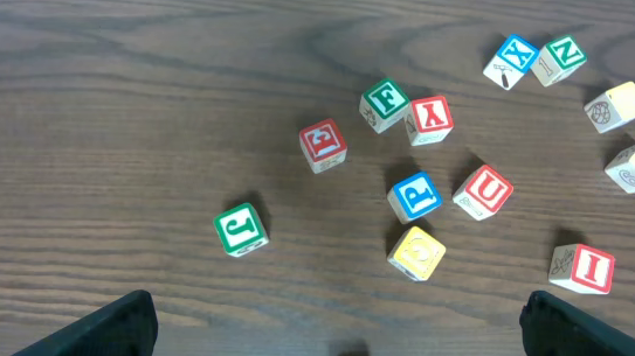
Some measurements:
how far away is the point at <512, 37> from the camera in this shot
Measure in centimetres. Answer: About 33.0 cm
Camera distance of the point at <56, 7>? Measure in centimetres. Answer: About 37.7 cm
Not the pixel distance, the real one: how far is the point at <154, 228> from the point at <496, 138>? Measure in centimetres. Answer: About 30.6 cm
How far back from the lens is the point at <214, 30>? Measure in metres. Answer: About 0.369 m
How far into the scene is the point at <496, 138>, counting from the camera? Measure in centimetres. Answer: About 33.7 cm
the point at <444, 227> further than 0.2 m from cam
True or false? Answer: True
